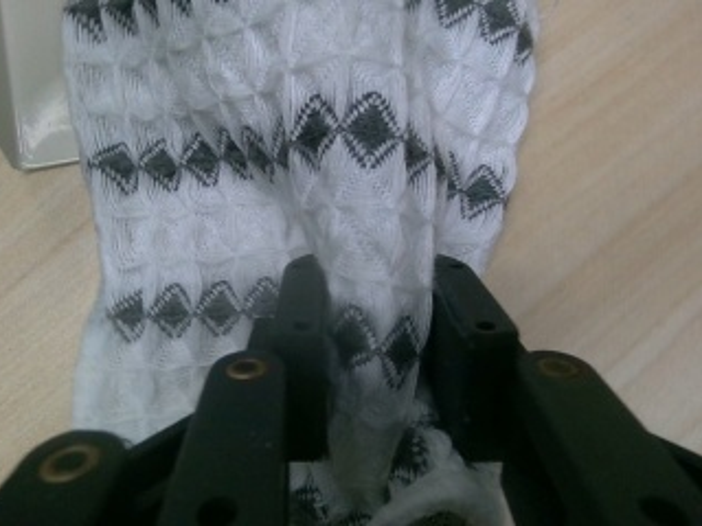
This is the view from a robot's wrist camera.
The picture puts the spot at (376, 428) at a depth of 8.5 centimeters.
The picture puts the spot at (417, 327) at a depth of 8.7 centimeters.
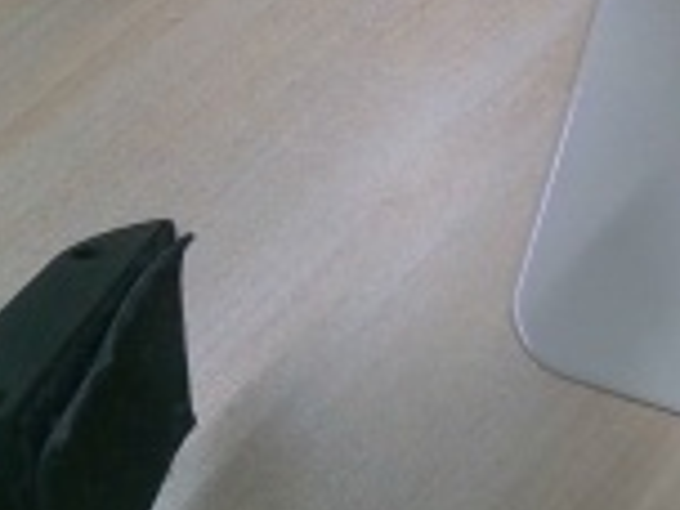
The picture puts the spot at (673, 337) at a depth of 13.1 centimeters.
The picture puts the spot at (606, 118) at a depth of 14.3 centimeters.
